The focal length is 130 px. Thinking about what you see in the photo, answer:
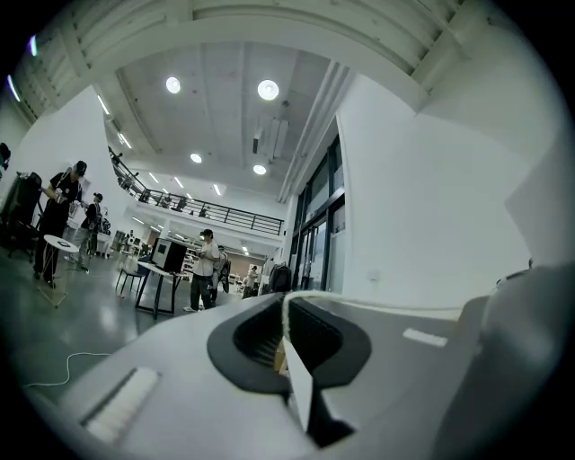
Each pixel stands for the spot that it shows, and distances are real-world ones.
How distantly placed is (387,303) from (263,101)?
217.54 inches

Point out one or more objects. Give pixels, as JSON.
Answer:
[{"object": "cord", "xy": [285, 310]}]

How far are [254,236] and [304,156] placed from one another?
387.9cm

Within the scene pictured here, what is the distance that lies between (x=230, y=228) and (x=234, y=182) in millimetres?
2411

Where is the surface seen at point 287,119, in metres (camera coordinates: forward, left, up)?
(3.920, -0.109, 3.666)

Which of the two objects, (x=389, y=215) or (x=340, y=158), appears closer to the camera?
(x=389, y=215)

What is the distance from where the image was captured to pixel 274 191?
7087mm

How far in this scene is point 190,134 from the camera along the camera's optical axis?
4.620 meters

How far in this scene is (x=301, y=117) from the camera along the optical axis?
372.7 cm

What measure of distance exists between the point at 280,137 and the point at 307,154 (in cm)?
114.8

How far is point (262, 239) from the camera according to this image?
609.1 centimetres

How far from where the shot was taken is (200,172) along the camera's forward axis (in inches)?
240.83

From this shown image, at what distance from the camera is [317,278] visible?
2554 millimetres

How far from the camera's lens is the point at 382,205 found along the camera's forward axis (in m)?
1.048

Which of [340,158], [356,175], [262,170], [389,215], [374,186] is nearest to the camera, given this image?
[389,215]

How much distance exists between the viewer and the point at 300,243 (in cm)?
407.7

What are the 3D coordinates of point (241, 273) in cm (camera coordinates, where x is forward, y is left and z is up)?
(693.5, 228.9, -247.4)

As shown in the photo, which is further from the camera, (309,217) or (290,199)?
(290,199)
